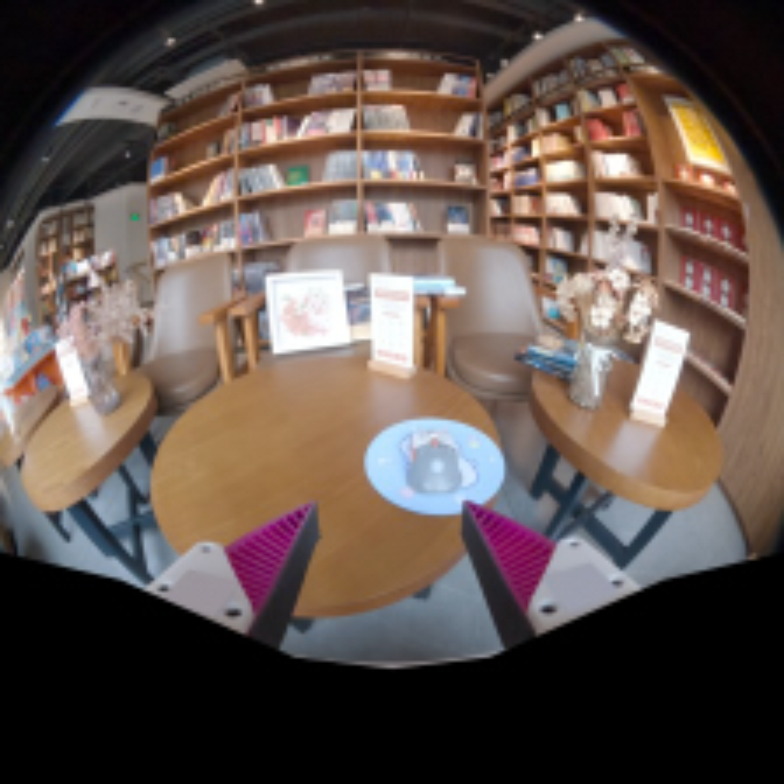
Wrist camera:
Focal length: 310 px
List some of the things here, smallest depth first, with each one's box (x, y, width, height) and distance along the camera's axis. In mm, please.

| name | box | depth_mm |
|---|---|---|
| gray computer mouse | [406, 444, 56, 50] | 374 |
| blue round mouse pad | [364, 420, 140, 94] | 433 |
| glass vase | [567, 336, 45, 74] | 528 |
| white sign stand | [368, 273, 48, 105] | 603 |
| white framed picture | [266, 270, 84, 84] | 1035 |
| brown leather chair | [140, 256, 94, 157] | 1128 |
| brown leather chair | [434, 238, 108, 161] | 1230 |
| book | [287, 164, 21, 22] | 1688 |
| book | [329, 200, 28, 34] | 1737 |
| book | [444, 206, 25, 28] | 1883 |
| book | [304, 210, 22, 28] | 1911 |

